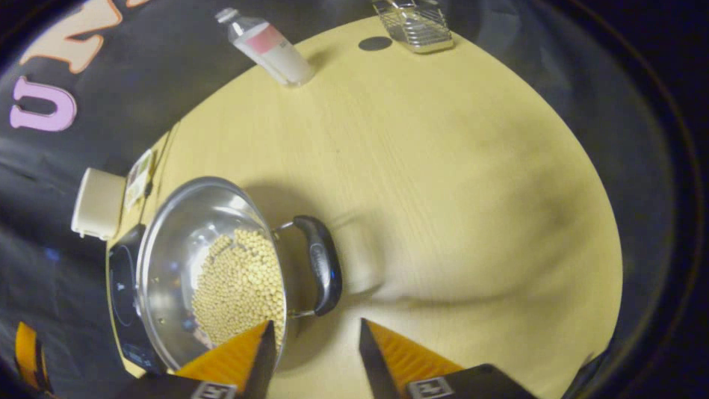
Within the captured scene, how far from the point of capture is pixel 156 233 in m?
0.237

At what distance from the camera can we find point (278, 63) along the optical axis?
0.284 metres

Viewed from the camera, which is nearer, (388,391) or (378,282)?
(388,391)

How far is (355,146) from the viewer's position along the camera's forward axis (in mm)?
261

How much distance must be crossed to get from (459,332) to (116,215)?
905 mm

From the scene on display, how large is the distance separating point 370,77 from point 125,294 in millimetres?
639

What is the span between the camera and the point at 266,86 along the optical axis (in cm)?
37.9

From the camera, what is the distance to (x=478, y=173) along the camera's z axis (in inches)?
8.06

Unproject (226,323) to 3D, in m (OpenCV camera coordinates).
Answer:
(-0.158, 0.178, 0.237)

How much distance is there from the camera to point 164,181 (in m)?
0.420

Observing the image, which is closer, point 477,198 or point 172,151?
point 477,198

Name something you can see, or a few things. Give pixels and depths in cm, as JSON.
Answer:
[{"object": "wooden table", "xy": [432, 196], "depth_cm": 21.4}, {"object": "steel pot", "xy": [211, 270], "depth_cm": 27.4}]

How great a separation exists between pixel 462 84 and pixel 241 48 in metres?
0.290

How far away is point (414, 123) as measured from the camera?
0.246 m

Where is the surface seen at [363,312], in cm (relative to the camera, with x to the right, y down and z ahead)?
(1.2, 11.5, 19.7)

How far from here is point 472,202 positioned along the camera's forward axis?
199 millimetres

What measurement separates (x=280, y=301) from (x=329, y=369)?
98 mm

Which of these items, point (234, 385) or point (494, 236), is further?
point (494, 236)
